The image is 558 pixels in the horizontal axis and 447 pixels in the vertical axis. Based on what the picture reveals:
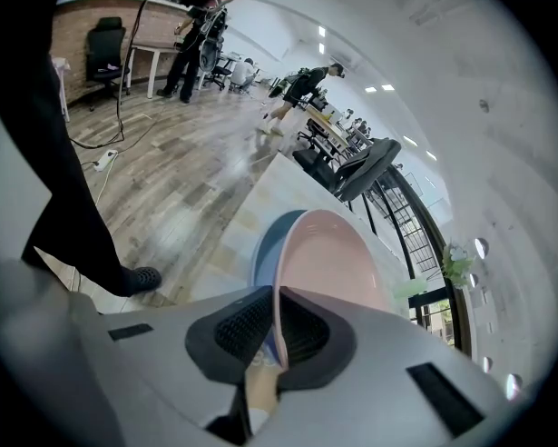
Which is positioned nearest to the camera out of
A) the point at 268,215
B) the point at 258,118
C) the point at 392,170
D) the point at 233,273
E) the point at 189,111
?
the point at 233,273

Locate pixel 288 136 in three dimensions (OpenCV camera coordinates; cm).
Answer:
(20.4, -173.2, 246.7)

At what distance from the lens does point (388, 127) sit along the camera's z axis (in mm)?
3178

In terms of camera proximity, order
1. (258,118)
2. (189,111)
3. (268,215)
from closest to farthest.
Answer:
(268,215) < (189,111) < (258,118)

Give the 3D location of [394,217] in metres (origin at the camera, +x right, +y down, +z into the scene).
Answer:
(0.862, -0.040, 0.856)

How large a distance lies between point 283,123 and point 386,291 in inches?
136.66

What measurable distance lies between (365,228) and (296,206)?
34.9 cm

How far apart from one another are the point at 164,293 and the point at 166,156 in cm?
112.5

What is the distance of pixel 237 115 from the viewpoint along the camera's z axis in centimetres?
198.0

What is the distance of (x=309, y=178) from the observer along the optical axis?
0.400 meters

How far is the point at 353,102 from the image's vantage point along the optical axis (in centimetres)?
314.4

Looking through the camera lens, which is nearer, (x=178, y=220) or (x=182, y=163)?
(x=178, y=220)

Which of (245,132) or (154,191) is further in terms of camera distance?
(245,132)

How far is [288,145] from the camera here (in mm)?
2342

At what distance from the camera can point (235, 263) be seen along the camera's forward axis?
17.1cm

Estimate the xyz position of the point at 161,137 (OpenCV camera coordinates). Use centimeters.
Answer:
(-119.2, -87.1, 99.8)

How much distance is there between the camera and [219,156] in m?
1.294

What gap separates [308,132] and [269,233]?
3773mm

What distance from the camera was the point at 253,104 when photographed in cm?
272.6

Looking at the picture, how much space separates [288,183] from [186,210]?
2.903 feet

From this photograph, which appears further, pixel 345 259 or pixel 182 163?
pixel 182 163

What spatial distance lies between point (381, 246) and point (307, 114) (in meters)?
1.942

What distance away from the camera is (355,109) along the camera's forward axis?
3.278 m
